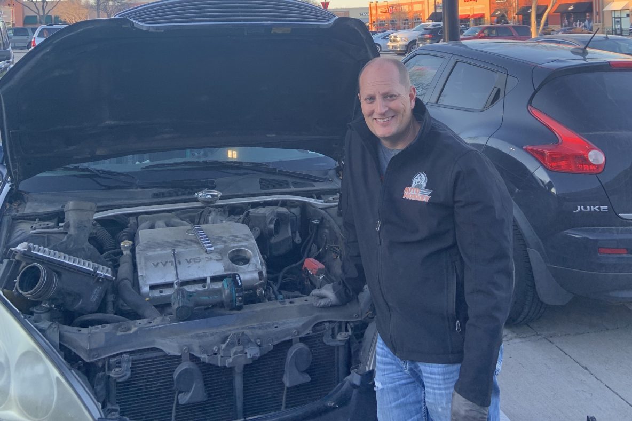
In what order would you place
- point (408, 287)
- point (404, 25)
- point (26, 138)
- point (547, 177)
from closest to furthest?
1. point (408, 287)
2. point (26, 138)
3. point (547, 177)
4. point (404, 25)

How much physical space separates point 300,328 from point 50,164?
5.88 ft

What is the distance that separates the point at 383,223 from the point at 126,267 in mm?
1408

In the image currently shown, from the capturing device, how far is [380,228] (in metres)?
2.12

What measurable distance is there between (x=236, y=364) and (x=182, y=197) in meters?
1.37

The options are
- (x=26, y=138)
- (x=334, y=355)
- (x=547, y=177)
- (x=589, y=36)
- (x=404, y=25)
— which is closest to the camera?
(x=334, y=355)

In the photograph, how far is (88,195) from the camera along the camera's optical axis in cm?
348

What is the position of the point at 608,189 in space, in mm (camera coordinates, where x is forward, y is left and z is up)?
(3809, -1835, 134)

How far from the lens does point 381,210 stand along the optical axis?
210 centimetres

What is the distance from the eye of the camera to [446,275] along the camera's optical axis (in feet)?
6.61

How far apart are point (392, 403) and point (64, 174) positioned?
7.94 feet

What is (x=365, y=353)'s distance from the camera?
8.66 feet

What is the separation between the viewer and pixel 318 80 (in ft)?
11.6

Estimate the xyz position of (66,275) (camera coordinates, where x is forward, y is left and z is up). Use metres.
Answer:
(2.58, 1.06, -0.28)

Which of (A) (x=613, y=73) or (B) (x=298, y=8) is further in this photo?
(A) (x=613, y=73)

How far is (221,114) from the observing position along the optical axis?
3.64m

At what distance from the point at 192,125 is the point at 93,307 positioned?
1.38 metres

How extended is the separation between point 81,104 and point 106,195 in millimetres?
524

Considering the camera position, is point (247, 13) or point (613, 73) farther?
point (613, 73)

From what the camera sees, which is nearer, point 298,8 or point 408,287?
point 408,287

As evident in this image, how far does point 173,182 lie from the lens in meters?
3.66

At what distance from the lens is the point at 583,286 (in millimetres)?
3861

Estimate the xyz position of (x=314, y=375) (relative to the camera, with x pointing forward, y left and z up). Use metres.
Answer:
(2.66, 0.01, -0.72)
